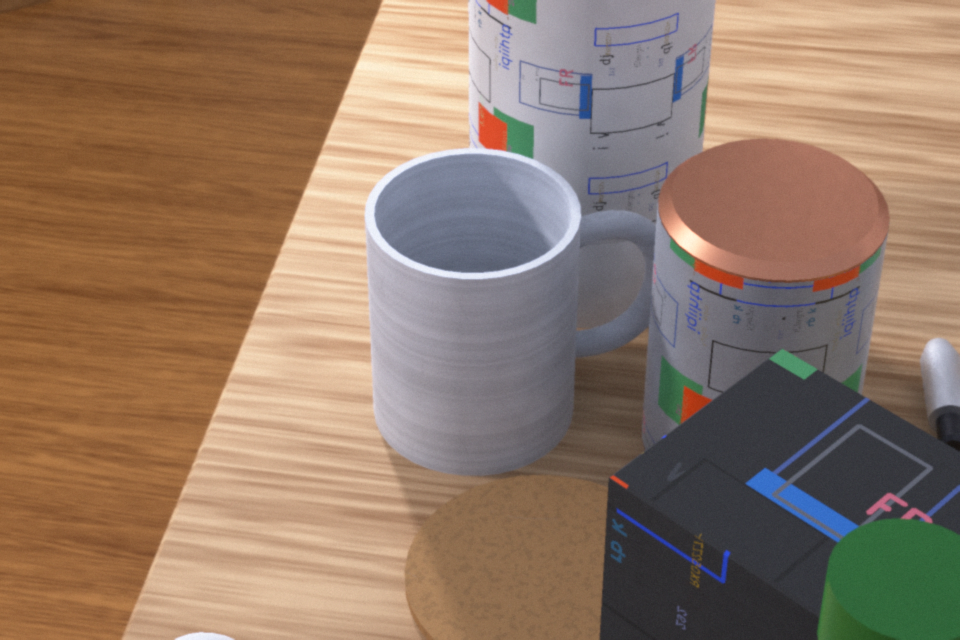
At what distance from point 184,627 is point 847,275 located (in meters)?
0.240

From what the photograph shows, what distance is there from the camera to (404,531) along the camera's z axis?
69.6 centimetres

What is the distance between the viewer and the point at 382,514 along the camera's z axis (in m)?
0.702

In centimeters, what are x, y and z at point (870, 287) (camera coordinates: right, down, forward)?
(12.4, -1.0, 65.2)

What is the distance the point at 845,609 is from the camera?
36.2 cm

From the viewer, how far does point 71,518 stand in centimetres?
157.9

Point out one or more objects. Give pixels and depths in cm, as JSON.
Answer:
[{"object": "can", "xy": [759, 272], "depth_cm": 63.2}, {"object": "mug", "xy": [488, 333], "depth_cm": 67.5}]

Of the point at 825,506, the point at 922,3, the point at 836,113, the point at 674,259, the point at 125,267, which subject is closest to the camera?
the point at 825,506

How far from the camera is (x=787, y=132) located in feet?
2.874

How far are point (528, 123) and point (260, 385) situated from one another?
138 millimetres

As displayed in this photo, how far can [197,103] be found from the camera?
201.2 centimetres

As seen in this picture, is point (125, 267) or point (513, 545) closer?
point (513, 545)

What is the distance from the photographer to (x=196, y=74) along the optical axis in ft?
6.731

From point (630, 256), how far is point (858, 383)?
0.113 m

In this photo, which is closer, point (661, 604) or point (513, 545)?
point (661, 604)

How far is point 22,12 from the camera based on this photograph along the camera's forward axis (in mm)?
2141

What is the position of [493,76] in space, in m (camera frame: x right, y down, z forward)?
(0.005, -0.086, 0.725)

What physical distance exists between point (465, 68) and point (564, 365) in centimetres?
24.5
